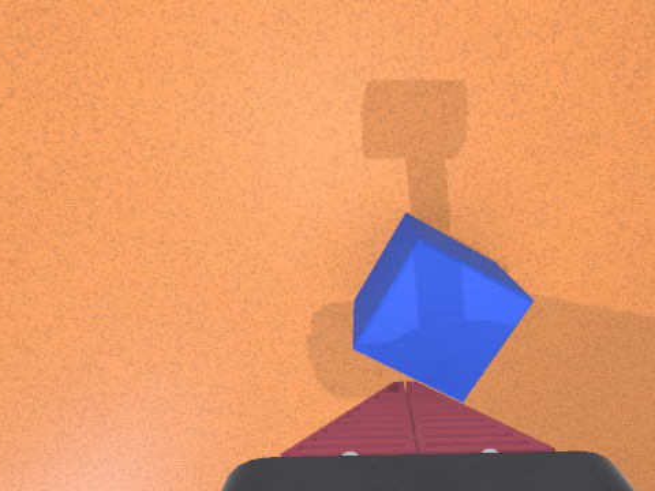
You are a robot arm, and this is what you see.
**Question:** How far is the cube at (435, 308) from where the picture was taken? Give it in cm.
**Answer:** Approx. 15.3 centimeters.

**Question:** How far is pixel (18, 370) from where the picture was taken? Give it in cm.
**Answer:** Approx. 23.0 centimeters.

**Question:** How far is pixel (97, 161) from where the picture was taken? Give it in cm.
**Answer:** Approx. 19.9 centimeters.

